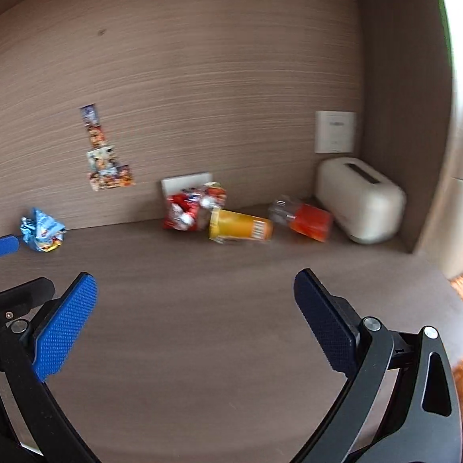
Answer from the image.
Judging by the image, how wide do you think the yellow bottle is (centimetres)?
4.3 centimeters
I'd like the real length of the yellow bottle, please. [centimetres]
9.9 centimeters
